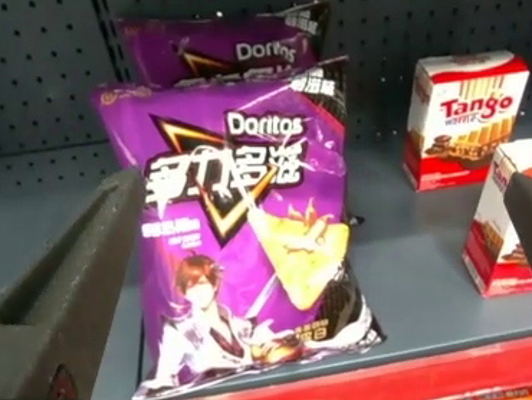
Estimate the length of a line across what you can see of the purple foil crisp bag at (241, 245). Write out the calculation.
Real size ≈ 21.8 cm
Opposite edges: (219, 83), (258, 371)
Size in the image = √((258 - 219)² + (371 - 83)²) = 291 px
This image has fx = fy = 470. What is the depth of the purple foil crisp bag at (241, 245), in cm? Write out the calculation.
Depth = focal length × real size / size in the image = 470 × 21.8 / 291 = 35.2 cm
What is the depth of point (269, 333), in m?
0.342
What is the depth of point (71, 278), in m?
0.087
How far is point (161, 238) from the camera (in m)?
0.333
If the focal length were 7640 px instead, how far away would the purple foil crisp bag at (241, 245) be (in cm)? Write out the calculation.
Depth = focal length × real size / size in the image = 7640 × 21.8 / 291 = 572.3 cm
